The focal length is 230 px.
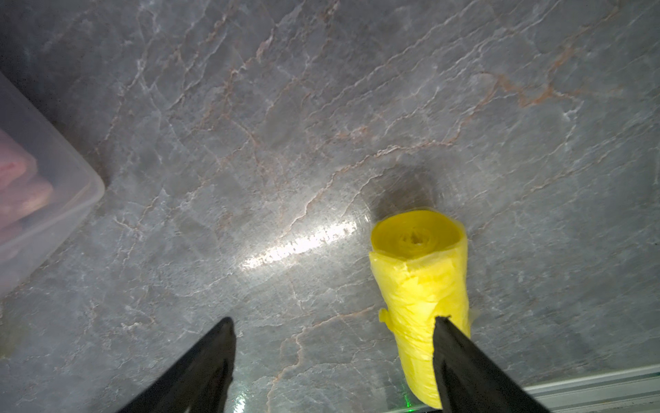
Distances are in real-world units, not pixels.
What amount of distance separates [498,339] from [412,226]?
148mm

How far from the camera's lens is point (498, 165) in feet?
0.46

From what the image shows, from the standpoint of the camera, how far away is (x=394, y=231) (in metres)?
0.14

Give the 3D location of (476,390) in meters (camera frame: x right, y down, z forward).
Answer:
(0.042, 0.050, 0.066)

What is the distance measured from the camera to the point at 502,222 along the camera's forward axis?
0.15 metres

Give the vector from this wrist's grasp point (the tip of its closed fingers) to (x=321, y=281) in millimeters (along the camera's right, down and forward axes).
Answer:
(-8, 7, 86)

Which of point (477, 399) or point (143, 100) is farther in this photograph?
point (143, 100)

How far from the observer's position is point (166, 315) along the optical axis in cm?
20.6

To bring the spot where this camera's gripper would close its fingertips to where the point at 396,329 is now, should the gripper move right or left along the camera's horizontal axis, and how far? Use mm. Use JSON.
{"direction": "right", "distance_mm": 41}

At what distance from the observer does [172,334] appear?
216 millimetres

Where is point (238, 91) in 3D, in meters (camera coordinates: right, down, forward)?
(-0.052, -0.057, 0.129)

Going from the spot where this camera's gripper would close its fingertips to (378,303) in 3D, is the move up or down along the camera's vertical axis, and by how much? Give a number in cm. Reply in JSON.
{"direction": "down", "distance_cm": 2.7}

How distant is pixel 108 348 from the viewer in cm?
23.0

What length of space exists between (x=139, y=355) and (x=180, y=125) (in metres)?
0.23

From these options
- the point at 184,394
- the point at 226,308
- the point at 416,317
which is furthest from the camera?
the point at 226,308

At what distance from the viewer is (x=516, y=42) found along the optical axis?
11.5cm

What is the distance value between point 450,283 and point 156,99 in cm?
18.5

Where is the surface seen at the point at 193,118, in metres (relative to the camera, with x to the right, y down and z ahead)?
(-0.081, -0.046, 0.136)

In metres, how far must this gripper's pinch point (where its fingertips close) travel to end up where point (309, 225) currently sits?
0.08

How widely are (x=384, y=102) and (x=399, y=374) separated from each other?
0.23 m

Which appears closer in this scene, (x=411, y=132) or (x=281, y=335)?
(x=411, y=132)

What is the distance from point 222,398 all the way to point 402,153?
13.7cm

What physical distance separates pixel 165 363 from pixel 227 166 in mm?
221

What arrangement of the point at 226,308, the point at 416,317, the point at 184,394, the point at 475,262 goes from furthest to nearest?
the point at 226,308, the point at 475,262, the point at 416,317, the point at 184,394

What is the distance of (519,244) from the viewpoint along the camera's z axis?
0.16m

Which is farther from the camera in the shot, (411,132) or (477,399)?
(411,132)

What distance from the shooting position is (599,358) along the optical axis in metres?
0.20
